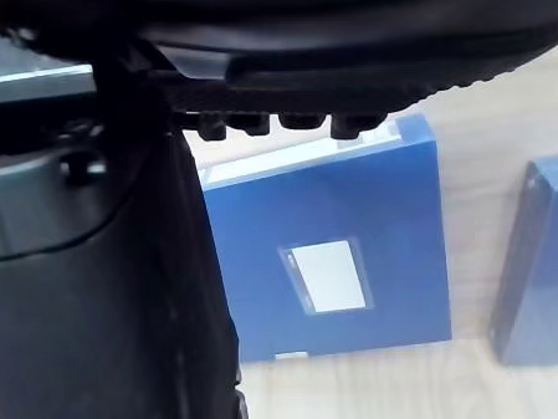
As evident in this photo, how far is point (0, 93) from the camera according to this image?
49mm

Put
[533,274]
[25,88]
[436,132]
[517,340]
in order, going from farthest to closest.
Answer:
1. [517,340]
2. [533,274]
3. [436,132]
4. [25,88]

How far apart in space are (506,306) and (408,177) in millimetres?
183

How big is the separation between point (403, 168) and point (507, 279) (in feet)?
0.540

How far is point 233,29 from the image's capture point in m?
0.049

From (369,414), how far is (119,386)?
367 millimetres

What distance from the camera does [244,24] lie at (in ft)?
0.160

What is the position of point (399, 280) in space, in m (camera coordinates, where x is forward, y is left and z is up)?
(0.302, -0.093, -0.055)

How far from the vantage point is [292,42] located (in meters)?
0.052

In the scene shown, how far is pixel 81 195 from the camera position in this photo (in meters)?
0.045

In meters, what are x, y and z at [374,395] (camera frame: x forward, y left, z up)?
(0.369, -0.090, -0.177)

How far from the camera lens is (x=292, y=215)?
25.6 centimetres

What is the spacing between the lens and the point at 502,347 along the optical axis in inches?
14.28

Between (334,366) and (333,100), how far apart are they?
37.9 centimetres

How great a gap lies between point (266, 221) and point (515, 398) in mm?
286

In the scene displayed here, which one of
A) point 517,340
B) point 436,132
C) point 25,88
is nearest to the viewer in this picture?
point 25,88

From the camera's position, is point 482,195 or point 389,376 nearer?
point 482,195

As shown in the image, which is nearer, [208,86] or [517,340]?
[208,86]

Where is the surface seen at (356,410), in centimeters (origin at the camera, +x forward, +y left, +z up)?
(36.5, -7.2, -19.0)

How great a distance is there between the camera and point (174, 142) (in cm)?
6.3

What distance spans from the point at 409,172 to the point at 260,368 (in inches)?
10.82

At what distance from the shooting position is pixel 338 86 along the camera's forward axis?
6.4 centimetres

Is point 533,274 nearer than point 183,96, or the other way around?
point 183,96
